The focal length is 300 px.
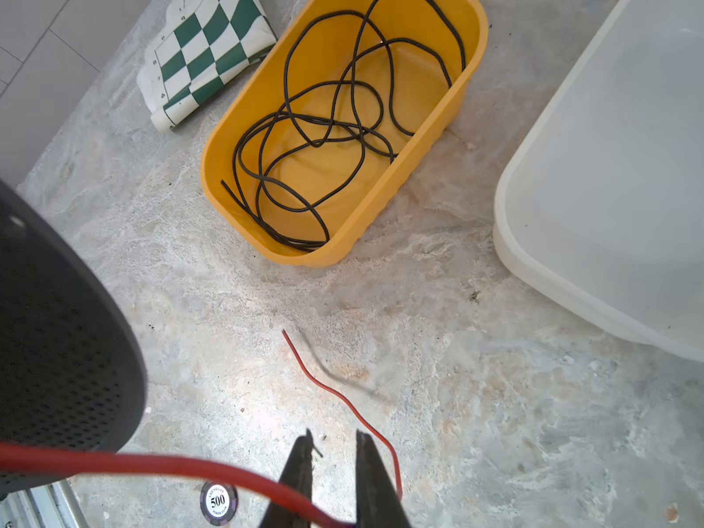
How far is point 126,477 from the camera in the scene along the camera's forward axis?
0.29 meters

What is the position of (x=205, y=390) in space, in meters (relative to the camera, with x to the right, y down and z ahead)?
(-0.152, 0.123, 0.289)

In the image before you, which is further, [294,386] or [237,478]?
[294,386]

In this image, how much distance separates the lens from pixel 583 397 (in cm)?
22.2

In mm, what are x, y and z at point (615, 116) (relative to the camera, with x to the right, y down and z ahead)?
(208, -109, 259)

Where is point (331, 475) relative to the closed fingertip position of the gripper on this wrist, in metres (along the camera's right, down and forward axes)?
(-0.011, 0.115, 0.155)

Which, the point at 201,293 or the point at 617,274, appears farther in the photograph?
the point at 201,293

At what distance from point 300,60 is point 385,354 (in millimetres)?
274

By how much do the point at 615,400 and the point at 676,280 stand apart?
0.09m

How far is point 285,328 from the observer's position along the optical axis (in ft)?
0.94

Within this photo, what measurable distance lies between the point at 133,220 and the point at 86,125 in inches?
7.46

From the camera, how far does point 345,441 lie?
25.0 centimetres

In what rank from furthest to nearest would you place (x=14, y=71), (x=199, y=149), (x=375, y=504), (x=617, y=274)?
1. (x=14, y=71)
2. (x=199, y=149)
3. (x=617, y=274)
4. (x=375, y=504)

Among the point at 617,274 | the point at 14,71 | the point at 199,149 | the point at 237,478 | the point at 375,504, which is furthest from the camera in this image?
the point at 14,71

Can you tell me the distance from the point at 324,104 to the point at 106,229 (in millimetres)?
314

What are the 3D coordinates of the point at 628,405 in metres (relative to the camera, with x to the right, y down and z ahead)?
(0.195, 0.094, 0.216)

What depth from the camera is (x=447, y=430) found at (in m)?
0.24

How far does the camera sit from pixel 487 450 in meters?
0.23

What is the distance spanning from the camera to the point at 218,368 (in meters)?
0.29

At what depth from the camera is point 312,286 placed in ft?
0.95

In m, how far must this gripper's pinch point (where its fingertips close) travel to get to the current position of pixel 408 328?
0.18

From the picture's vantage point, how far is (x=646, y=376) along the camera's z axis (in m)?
0.22

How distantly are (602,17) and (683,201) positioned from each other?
0.17 meters

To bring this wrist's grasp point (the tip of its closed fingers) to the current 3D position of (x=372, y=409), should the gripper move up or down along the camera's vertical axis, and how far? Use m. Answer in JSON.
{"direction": "down", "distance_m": 0.062}

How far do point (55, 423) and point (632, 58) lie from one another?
1.369 ft

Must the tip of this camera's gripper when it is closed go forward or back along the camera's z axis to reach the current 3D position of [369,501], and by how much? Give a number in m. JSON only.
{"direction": "back", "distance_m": 0.027}
